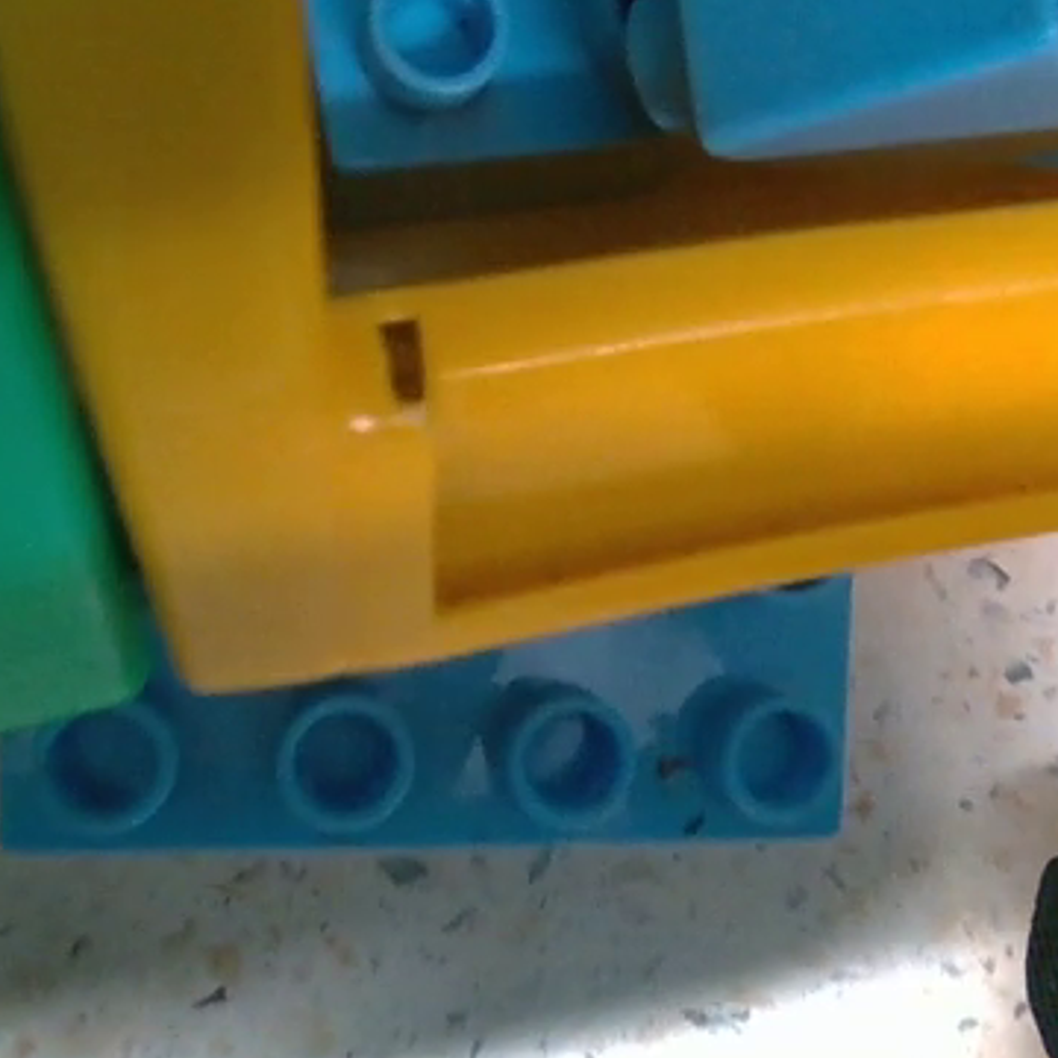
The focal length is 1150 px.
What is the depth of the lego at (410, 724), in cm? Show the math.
True size ≈ 6.2 cm
Endpoints: (3, 741), (846, 707)
Size in the image = sqrt((846 - 3)^2 + (741 - 707)^2) = 844 px
Depth = focal length * true size / size in the image = 1150 * 6.2 / 844 = 8.4 cm
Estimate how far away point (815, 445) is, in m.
0.068
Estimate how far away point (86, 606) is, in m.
0.059
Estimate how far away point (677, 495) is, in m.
0.067
